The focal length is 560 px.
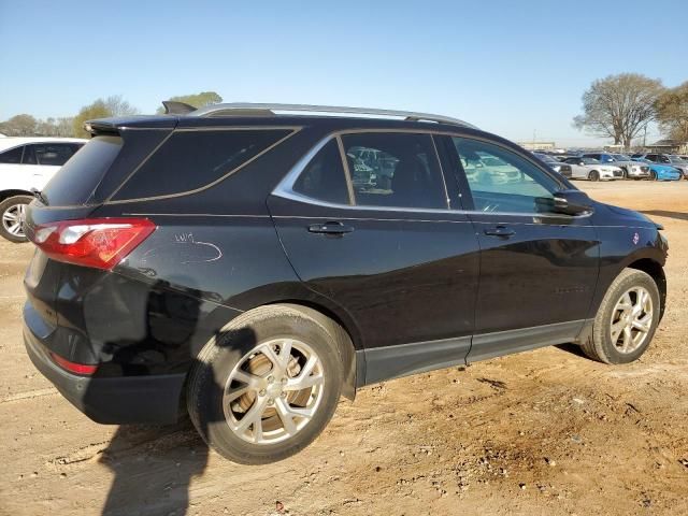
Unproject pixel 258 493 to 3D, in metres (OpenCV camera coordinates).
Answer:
(-0.41, 1.14, 2.70)

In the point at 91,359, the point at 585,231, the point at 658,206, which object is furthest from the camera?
the point at 658,206

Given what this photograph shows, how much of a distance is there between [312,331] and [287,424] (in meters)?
0.51

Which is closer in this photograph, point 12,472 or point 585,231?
point 12,472

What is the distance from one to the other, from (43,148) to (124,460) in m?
8.74

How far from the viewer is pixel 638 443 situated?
3.19 meters

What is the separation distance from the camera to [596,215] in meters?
4.03

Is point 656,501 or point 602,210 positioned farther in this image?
point 602,210

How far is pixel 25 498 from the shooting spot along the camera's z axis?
2625 millimetres

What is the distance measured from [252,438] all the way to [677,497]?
2100mm

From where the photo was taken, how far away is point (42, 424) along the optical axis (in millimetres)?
3332

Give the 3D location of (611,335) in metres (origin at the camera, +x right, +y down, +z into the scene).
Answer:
(2.01, 0.59, 4.22)

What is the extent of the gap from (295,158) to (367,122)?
1.97 ft

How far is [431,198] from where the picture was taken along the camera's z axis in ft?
11.0

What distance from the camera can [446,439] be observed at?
10.6 ft

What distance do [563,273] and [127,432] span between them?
116 inches

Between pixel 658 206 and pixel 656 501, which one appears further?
pixel 658 206

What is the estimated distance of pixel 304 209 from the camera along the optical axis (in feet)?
9.52

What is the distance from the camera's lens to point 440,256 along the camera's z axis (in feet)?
10.6

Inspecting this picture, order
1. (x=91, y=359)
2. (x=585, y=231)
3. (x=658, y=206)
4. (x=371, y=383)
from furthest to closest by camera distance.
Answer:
1. (x=658, y=206)
2. (x=585, y=231)
3. (x=371, y=383)
4. (x=91, y=359)

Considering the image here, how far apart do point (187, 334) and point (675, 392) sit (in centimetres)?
330

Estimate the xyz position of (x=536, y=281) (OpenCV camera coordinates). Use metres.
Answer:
(1.26, 0.15, 3.66)

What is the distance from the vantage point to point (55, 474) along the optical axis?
282 centimetres
